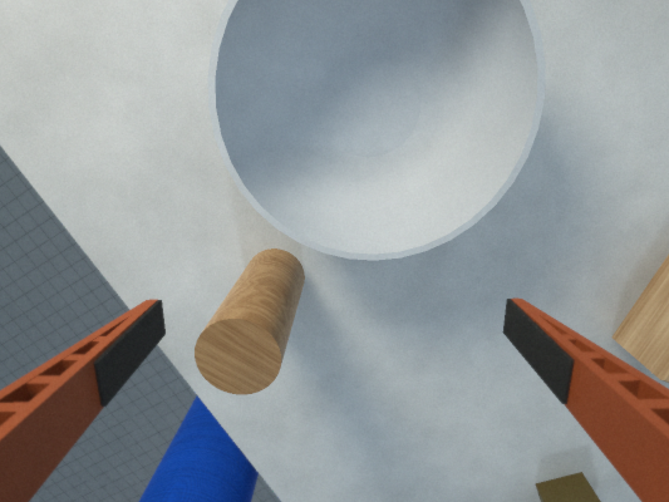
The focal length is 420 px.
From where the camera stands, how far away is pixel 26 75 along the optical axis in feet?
0.71

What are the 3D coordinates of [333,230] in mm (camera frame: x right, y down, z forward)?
(-1, -10, 201)

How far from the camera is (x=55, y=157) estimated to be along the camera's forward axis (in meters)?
0.23

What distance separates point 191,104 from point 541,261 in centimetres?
21.2

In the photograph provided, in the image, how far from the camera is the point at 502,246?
23.6cm

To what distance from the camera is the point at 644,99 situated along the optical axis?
209 mm

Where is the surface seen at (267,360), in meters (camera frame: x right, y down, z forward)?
(-0.026, 0.043, 0.166)

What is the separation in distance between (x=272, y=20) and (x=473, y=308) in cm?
18.7

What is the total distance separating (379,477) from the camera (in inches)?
11.53

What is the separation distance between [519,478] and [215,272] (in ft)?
0.81

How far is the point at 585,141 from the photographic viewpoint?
0.710 ft

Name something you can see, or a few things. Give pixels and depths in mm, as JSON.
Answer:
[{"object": "cylinder", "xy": [252, 325], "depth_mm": 161}, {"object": "bowl", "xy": [377, 80], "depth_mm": 207}]

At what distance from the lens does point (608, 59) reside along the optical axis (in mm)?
204

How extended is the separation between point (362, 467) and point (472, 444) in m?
0.08

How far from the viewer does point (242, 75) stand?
0.18 metres
